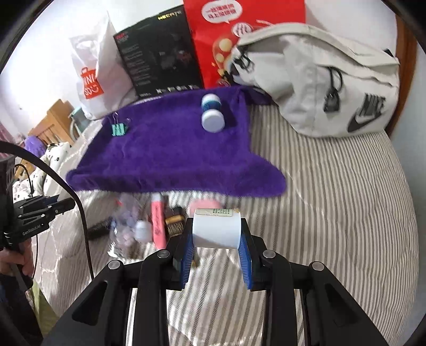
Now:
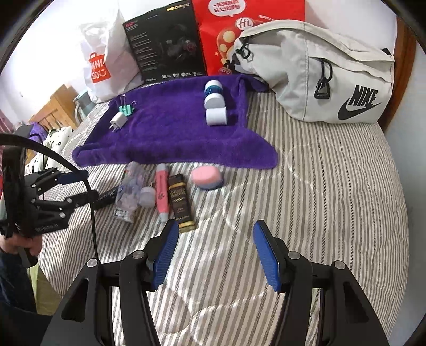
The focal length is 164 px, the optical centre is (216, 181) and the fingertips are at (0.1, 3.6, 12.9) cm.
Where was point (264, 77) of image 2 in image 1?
[266, 89]
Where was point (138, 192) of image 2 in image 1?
[133, 225]
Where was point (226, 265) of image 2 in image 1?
[232, 304]
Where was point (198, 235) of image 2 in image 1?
[200, 274]
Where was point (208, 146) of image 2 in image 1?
[208, 173]
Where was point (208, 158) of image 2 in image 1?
[208, 185]
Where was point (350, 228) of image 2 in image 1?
[362, 253]
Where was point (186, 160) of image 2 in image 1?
[184, 188]
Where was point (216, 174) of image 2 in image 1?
[217, 207]
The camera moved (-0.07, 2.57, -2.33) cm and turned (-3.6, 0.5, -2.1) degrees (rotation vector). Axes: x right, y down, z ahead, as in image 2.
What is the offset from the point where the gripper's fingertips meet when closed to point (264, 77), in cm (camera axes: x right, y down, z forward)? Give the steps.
Same point in image 1: (266, 89)
Lens distortion: too large to triangulate
Estimated depth ≈ 22.6 cm
Right of the camera ≈ 8.0 cm
Down from the camera ≈ -17.3 cm
Offset = (right, down, depth) − fingertips = (8.0, -17.3, 22.6) − (0.1, 3.6, 12.9) = (7.9, -20.9, 9.7) cm
Would closing now pinch that exact spot? no
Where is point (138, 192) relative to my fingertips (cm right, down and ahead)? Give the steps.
Same point in image 1: (133, 225)
Lens distortion: too large to triangulate
Estimated depth ≈ 20.3 cm
Right of the camera ≈ -10.5 cm
Down from the camera ≈ 1.4 cm
Offset = (right, down, depth) − fingertips = (-10.5, 1.4, 20.3) − (0.1, 3.6, 12.9) = (-10.6, -2.2, 7.4) cm
Would closing now pinch that exact spot? no
